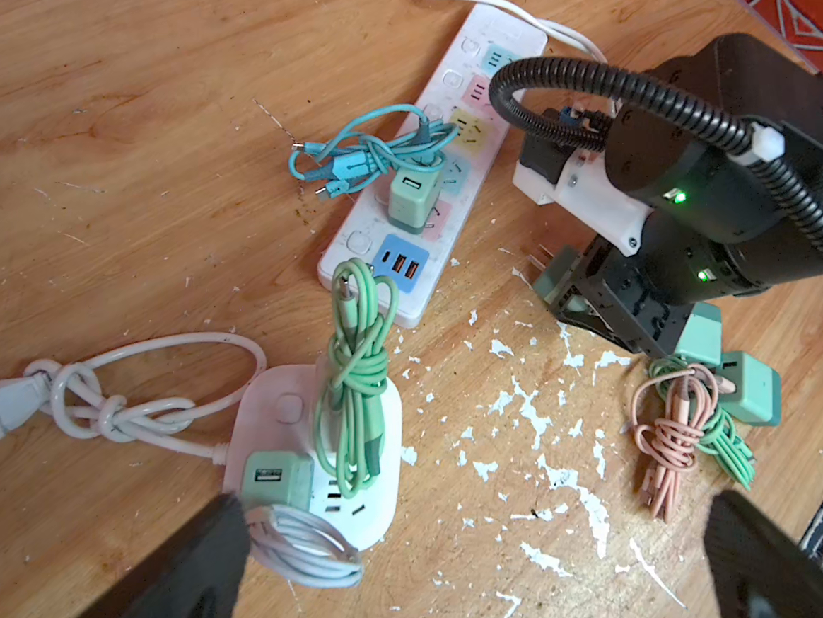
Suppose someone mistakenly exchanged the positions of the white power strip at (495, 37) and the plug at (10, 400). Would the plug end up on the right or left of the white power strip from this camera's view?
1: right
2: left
1: right
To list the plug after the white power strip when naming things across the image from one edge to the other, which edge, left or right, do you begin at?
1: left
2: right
2: right
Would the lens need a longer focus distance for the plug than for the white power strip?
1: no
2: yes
1: no
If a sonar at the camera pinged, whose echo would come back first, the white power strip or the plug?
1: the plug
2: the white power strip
1: the plug
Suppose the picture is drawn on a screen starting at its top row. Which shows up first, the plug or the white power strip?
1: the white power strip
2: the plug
1: the white power strip
